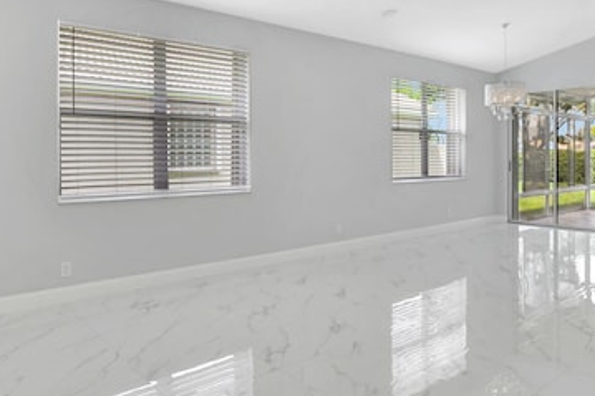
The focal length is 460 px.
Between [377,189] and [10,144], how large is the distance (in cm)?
416

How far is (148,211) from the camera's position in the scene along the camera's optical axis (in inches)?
192

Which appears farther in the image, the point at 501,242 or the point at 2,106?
the point at 501,242

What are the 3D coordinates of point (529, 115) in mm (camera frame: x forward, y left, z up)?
(8095, -4384, 1566)

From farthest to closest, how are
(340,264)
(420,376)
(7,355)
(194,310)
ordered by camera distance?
(340,264), (194,310), (7,355), (420,376)

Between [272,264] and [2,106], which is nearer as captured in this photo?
[2,106]

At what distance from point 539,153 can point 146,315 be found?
7.41 meters

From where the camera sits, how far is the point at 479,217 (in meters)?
7.99

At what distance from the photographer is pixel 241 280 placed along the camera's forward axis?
4902 mm

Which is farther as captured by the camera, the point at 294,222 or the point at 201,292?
the point at 294,222

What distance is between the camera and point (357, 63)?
6.31 meters

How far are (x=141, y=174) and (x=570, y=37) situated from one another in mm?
6586

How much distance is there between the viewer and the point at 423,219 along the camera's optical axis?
7170 millimetres

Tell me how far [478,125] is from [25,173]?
21.7ft

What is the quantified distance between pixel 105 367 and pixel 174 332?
583mm

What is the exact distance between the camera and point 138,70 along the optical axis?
4868 millimetres

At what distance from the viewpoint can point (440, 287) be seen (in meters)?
4.27

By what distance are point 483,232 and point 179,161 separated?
15.6 ft

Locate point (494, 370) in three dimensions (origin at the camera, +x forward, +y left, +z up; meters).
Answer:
(2.50, -1.13, -0.98)

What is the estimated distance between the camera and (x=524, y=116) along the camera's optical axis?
317 inches

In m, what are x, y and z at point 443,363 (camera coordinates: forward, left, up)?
(2.64, -0.87, -0.98)

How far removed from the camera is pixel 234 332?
3.46 m

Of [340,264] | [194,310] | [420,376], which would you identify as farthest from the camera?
[340,264]
